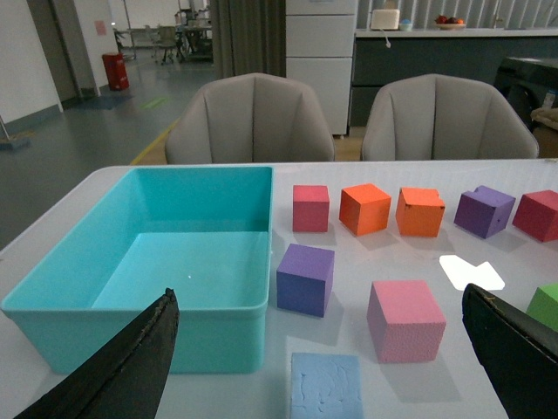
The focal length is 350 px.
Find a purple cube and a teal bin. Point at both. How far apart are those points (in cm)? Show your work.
Purple cube: pixel (305, 271), depth: about 40.1 cm
Teal bin: pixel (187, 230), depth: about 58.8 cm
Offset in the image plane: about 19.0 cm
Depth offset = 58.8 - 40.1 = 18.7 cm
Straight-line distance = sqrt(offset in the image plane^2 + depth offset^2) = sqrt(19.0^2 + 18.7^2) = 26.7 cm
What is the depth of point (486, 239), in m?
0.561
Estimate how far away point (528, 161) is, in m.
0.859
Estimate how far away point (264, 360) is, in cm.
37.2
